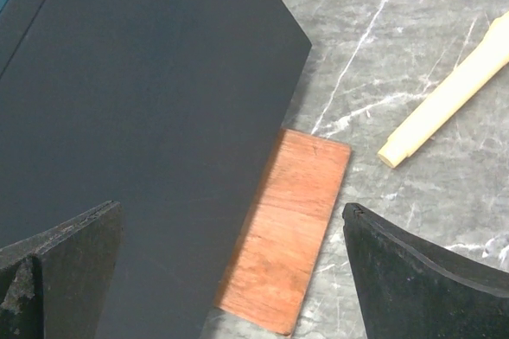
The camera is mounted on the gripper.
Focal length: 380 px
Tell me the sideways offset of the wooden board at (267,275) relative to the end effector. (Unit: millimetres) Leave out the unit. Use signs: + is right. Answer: 30
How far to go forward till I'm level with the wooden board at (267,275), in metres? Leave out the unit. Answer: 0.088
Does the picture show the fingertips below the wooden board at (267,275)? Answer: no
